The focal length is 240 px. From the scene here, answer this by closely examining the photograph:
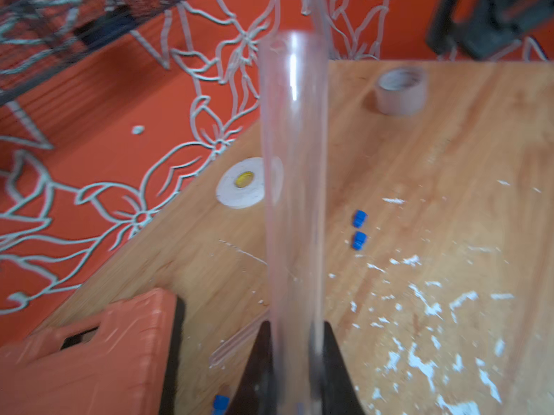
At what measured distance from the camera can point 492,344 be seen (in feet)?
0.671

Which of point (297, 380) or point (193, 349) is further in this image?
point (193, 349)

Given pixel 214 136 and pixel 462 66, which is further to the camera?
pixel 214 136

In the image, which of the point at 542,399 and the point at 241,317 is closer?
the point at 542,399

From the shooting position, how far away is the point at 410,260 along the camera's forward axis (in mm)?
276

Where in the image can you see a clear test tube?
[295, 161]

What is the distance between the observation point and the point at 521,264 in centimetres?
22.7

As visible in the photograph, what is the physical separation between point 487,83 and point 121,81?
2.203 ft

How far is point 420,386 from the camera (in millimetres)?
211

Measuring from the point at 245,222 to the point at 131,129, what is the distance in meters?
0.292

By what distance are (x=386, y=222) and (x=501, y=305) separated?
0.143 meters

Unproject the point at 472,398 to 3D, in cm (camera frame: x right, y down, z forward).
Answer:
(16.9, 15.5, 19.3)

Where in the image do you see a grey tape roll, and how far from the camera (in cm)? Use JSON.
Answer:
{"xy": [401, 91], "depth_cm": 40.7}

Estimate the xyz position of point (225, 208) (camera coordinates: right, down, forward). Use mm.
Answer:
(-94, 1, 470)

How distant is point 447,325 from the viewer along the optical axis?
22.7 cm

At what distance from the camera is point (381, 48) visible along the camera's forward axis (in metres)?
0.645

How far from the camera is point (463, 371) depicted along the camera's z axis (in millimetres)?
204

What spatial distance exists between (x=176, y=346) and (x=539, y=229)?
45.5 centimetres

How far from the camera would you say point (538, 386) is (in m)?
0.179
